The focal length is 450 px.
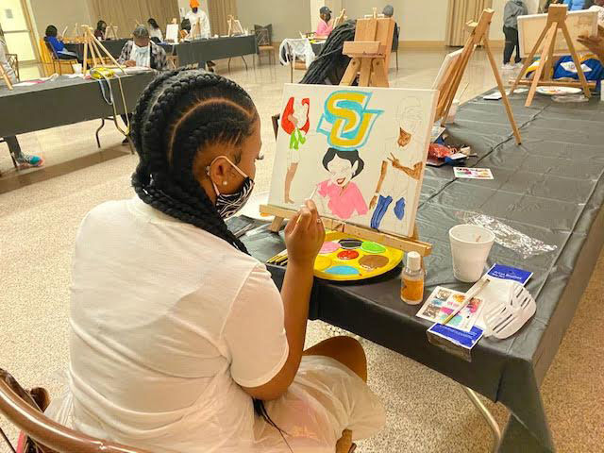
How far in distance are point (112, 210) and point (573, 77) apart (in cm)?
359

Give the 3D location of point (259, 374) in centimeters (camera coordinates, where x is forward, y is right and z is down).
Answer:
(78, -7, 26)

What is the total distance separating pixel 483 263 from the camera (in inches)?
41.9

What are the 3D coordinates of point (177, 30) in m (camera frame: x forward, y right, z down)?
(7.70, -2.14, -3.37)

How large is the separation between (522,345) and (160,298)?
0.69 m

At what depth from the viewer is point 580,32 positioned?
3.11 metres

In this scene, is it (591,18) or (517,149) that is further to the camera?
(591,18)

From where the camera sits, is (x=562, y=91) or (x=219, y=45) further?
(x=219, y=45)

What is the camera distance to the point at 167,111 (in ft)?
2.45

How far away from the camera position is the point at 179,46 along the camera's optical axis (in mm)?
7203

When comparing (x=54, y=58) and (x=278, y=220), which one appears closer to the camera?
(x=278, y=220)

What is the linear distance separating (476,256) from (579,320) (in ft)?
4.06

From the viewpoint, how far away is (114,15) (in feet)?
38.3

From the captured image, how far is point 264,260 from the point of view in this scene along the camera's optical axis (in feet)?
4.13

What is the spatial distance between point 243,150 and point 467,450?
1.18 m

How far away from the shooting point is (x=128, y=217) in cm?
79

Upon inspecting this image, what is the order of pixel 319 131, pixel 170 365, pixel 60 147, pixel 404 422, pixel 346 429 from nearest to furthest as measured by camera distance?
pixel 170 365
pixel 346 429
pixel 319 131
pixel 404 422
pixel 60 147

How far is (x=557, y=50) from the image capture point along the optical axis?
336 centimetres

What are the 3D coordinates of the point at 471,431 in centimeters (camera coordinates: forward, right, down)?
(145, 55, 67)

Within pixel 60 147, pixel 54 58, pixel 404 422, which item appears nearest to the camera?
pixel 404 422

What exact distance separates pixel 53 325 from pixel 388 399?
1.53m

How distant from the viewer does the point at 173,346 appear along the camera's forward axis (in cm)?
69

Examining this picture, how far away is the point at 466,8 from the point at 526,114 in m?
8.43
